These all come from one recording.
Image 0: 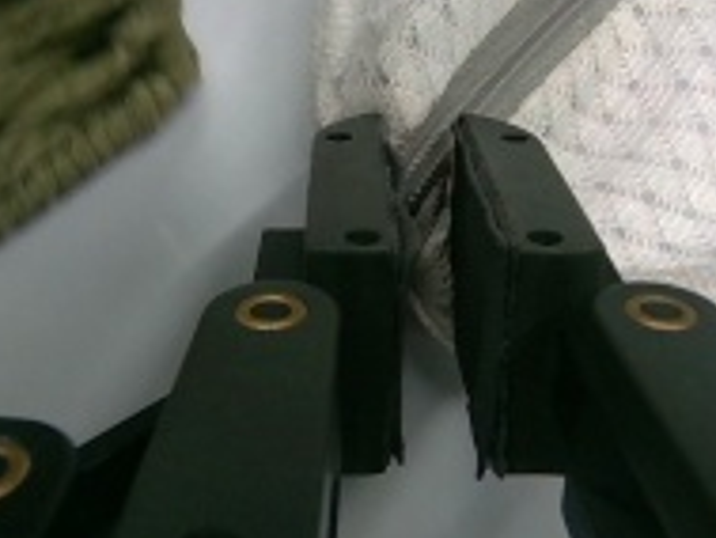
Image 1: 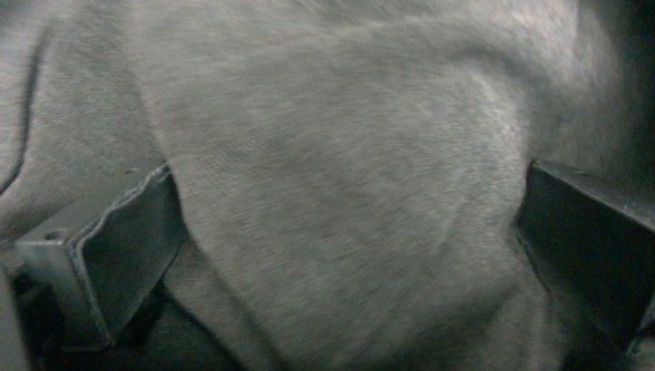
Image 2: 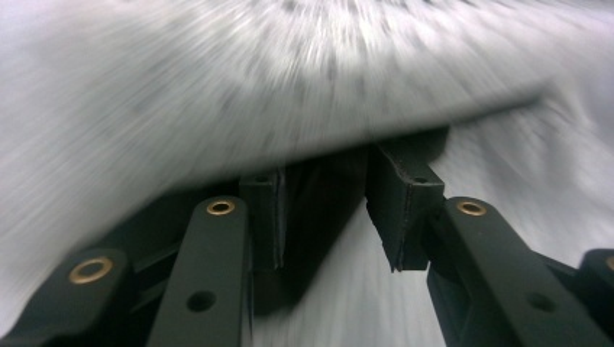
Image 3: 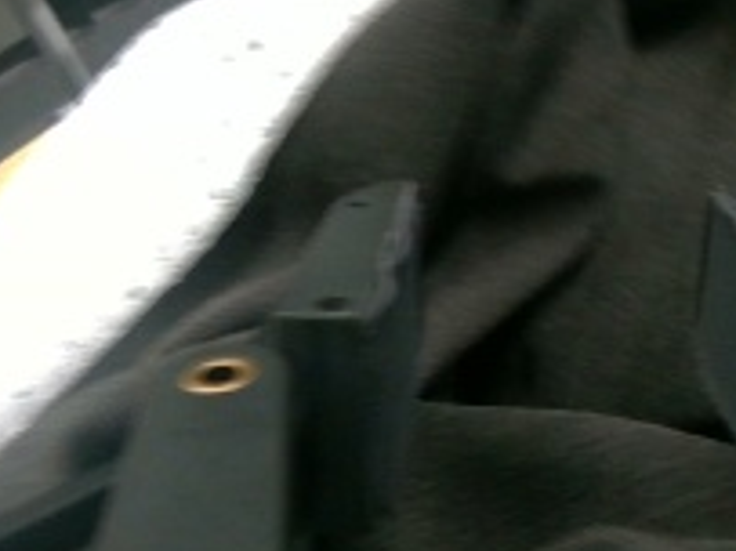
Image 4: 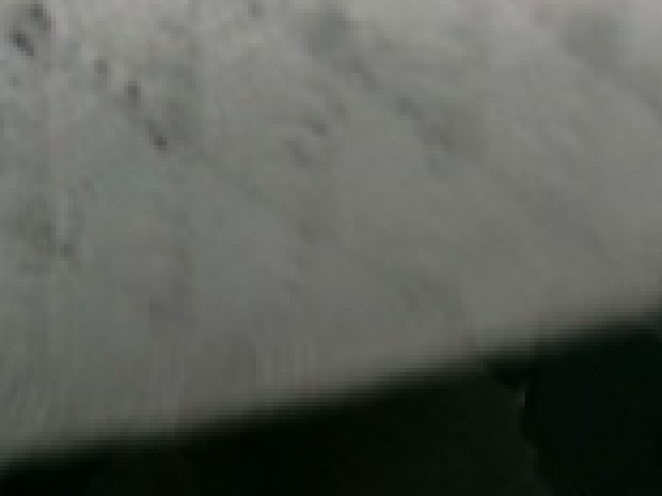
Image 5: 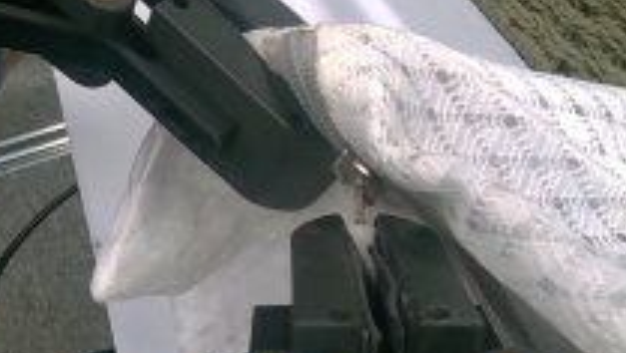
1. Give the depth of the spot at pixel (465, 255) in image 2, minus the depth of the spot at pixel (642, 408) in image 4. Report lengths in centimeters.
-3.3 cm.
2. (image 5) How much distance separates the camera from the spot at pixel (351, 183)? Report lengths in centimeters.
10.3 cm.
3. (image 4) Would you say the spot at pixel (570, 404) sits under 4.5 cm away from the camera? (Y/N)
N.
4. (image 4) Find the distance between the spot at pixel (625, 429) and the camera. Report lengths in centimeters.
9.7 cm.
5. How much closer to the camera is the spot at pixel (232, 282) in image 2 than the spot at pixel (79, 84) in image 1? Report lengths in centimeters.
4.0 cm.
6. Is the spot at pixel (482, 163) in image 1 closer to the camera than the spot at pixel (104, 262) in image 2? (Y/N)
N.
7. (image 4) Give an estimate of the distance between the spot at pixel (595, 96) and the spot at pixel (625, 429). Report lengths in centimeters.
3.6 cm.
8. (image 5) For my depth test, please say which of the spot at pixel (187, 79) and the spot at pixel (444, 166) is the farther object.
The spot at pixel (187, 79).
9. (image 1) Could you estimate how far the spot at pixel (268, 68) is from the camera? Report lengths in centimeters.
9.0 cm.
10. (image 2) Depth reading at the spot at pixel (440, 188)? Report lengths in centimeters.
8.0 cm.
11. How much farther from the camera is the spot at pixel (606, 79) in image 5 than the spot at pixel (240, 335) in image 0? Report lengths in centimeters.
13.2 cm.
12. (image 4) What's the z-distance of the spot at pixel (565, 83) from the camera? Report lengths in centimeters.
7.9 cm.
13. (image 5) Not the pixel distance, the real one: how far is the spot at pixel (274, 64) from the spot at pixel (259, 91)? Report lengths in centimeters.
0.6 cm.
